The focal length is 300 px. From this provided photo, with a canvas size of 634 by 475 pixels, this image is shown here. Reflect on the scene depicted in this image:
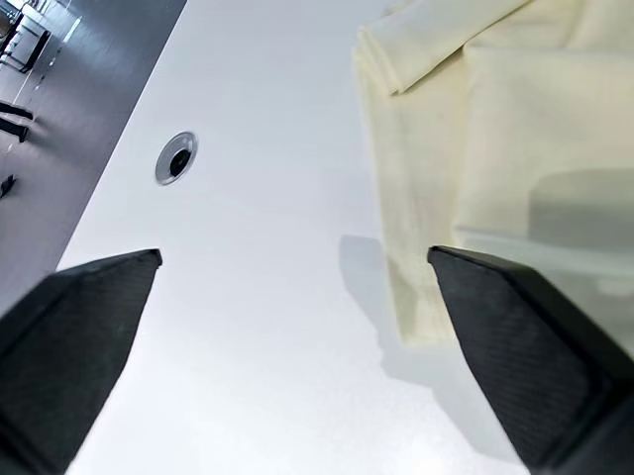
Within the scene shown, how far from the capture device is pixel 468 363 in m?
0.080

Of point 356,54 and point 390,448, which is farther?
point 356,54

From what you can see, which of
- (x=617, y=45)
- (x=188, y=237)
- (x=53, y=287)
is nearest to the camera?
(x=53, y=287)

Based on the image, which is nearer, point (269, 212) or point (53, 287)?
point (53, 287)

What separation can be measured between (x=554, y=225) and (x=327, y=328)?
0.392 ft

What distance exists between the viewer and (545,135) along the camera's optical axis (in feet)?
0.463

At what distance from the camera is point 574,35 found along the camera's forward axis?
0.150m

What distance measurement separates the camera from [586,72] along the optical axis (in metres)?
0.139

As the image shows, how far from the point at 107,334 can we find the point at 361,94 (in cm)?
21.1

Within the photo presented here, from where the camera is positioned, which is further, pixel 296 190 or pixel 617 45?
pixel 296 190

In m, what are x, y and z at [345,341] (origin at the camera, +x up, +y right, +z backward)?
(-0.050, 0.016, -0.164)

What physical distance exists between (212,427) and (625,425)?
208 millimetres

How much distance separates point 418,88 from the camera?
191mm

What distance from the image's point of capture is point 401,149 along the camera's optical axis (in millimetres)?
183

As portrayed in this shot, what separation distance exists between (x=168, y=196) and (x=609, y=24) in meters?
0.347

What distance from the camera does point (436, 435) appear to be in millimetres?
128

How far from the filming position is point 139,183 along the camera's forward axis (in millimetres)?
355

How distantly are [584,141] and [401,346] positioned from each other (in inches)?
4.90

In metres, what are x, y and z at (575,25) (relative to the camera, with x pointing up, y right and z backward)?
(0.117, 0.134, -0.151)

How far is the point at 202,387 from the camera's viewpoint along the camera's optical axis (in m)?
0.208

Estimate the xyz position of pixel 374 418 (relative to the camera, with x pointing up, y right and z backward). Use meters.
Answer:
(-0.080, 0.028, -0.143)

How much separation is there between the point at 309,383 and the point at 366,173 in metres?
0.131

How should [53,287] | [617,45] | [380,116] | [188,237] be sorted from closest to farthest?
[53,287], [617,45], [380,116], [188,237]
